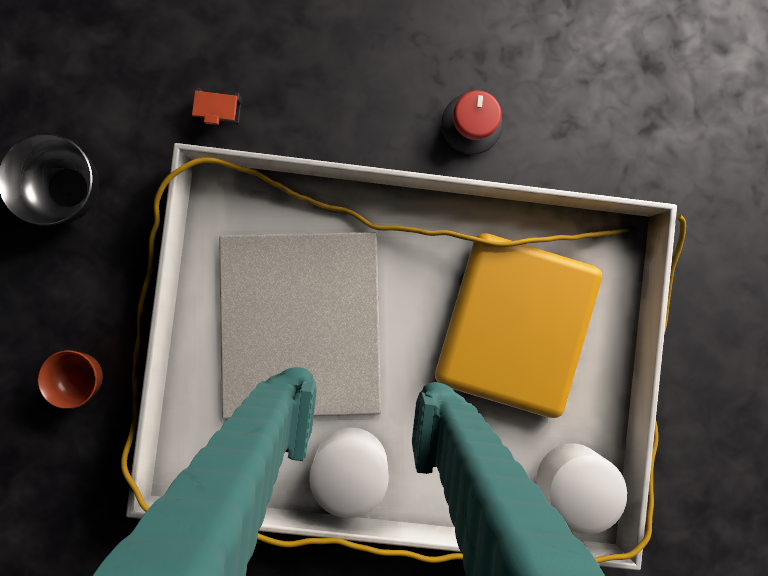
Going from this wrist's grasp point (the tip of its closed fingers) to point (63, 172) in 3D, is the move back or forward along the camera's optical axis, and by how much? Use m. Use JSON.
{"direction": "forward", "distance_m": 0.292}

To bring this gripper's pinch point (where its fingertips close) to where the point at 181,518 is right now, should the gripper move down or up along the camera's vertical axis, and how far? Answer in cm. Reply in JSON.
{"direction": "up", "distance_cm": 2.6}

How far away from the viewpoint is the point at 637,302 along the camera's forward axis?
60.1 centimetres

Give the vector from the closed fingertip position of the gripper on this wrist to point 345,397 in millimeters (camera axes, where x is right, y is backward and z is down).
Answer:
(-34, -290, 53)

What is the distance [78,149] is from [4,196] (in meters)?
0.097

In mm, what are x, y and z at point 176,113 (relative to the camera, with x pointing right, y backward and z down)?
(-255, -597, -214)

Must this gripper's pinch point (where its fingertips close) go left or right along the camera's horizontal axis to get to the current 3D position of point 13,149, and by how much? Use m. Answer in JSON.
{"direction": "left", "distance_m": 0.402}

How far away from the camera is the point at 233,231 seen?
1.935 feet

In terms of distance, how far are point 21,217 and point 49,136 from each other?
0.314 feet

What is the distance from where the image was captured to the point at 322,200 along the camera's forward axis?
594 millimetres

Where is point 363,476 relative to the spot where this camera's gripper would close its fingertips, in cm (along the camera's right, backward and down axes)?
(-1.1, -24.3, 13.0)

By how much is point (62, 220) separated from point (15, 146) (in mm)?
98

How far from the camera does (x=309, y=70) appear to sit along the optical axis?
60.3cm

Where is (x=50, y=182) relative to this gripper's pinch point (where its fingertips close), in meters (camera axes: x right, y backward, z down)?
(-0.388, -0.291, -0.204)

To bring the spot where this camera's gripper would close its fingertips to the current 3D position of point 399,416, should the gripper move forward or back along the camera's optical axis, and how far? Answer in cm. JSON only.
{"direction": "forward", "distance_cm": 29.7}

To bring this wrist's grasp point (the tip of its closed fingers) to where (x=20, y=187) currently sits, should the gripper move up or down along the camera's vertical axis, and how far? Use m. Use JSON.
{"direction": "up", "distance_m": 0.194}

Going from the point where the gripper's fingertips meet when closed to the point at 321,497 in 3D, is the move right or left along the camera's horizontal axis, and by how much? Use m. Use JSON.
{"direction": "left", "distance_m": 0.057}

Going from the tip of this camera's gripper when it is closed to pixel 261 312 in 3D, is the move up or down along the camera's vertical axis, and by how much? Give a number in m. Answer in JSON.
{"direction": "up", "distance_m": 0.048}

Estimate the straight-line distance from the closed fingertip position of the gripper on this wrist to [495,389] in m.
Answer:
0.310

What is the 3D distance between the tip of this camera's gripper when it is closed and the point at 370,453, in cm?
26.7
